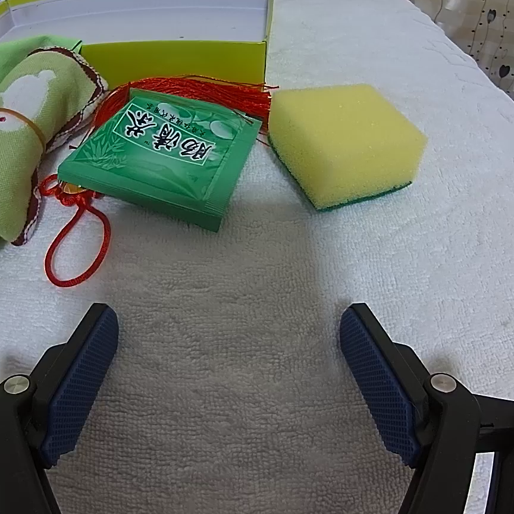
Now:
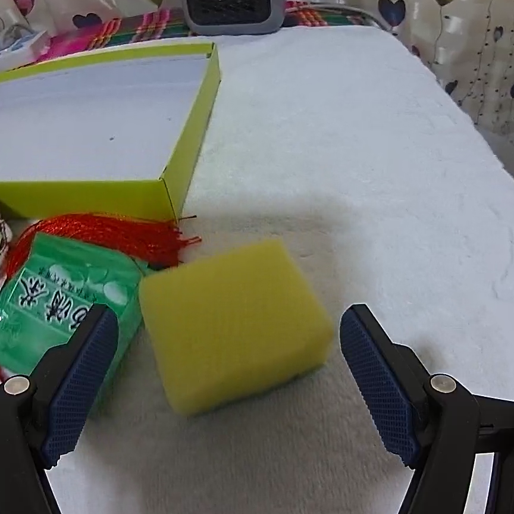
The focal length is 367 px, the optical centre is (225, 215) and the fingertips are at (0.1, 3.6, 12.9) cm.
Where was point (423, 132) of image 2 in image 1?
[444, 62]
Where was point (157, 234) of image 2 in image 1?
[249, 93]
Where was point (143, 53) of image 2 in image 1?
out of view
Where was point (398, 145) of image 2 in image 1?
[426, 67]
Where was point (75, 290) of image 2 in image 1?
[183, 124]
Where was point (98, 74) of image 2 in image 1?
out of view
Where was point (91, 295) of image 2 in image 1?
[198, 130]
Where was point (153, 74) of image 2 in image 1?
out of view
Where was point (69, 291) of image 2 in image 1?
[177, 125]
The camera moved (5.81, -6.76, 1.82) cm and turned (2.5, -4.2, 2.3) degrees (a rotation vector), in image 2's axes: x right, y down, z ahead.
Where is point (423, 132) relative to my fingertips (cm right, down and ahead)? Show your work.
In image 1: (444, 62)
Lens distortion: too large to triangulate
Depth: about 22.1 cm
Right of the camera: about 13.5 cm
Down from the camera: about -5.6 cm
Offset = (right, down, depth) - fingertips = (13.5, -5.6, 22.1) - (0.1, 3.6, 12.9) = (13.4, -9.2, 9.2) cm
Between the fingers? no
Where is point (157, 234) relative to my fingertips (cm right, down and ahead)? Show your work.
In image 1: (249, 93)
Lens distortion: small
Corrected for the turn = (249, 93) rotated by (-2.5, 4.2, -2.3) degrees = (271, 108)
Shift in y = 108 - 234 = -126 px
Pixels from centre = 108 - 215 = -107 px
Depth = (focal length * move down - pixels from centre * move ahead) / shift = (367 * (-6.76) - (-107) * 1.82) / (-126) = (-2480.92 - (-194.74)) / (-126) = -2286.18 / (-126) = 18.1 cm
Right of the camera = (x - centre x) * depth / focal length = (157 - 225) * 18.1 / 367 = -3.4 cm
Down from the camera = (y - centre y) * depth / focal length = (234 - 215) * 18.1 / 367 = 0.9 cm
Offset = (right, down, depth) - fingertips = (-3.4, 0.9, 18.1) - (0.1, 3.6, 12.9) = (-3.5, -2.7, 5.2) cm
Between the fingers? no
